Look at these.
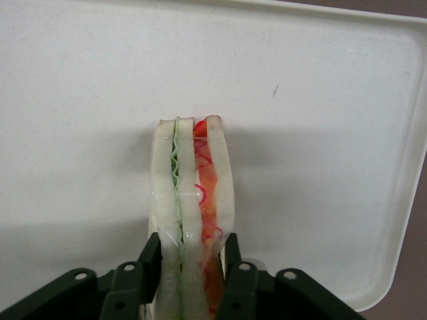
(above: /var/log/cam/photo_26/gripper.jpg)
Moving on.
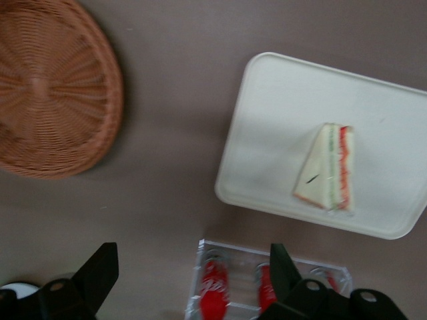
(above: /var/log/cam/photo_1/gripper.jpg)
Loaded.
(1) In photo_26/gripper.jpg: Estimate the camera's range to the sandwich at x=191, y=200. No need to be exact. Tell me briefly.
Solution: Roughly 145 millimetres from the viewpoint.
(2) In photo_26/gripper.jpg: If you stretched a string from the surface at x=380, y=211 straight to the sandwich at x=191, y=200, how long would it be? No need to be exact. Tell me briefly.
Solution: Approximately 198 millimetres.
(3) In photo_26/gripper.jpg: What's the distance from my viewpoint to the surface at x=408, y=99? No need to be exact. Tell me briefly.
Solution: It's roughly 219 millimetres from the lens.
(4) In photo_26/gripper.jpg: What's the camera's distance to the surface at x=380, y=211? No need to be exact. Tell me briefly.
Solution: It's about 244 millimetres away.
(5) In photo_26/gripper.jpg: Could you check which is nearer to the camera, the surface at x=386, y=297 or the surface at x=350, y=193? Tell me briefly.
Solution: The surface at x=350, y=193 is in front.
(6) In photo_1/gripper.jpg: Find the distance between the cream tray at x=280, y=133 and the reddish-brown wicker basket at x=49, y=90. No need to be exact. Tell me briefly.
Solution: About 386 millimetres apart.
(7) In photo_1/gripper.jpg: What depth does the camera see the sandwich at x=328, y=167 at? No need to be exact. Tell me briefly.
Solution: 401 millimetres from the camera.
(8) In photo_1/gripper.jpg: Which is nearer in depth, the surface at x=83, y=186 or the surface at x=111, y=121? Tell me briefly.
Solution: The surface at x=111, y=121, I think.
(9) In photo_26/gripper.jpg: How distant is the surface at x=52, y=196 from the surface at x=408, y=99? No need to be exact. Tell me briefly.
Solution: Best guess: 296 millimetres.
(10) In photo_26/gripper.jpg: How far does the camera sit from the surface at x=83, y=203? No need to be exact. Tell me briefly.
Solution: Looks like 194 millimetres.
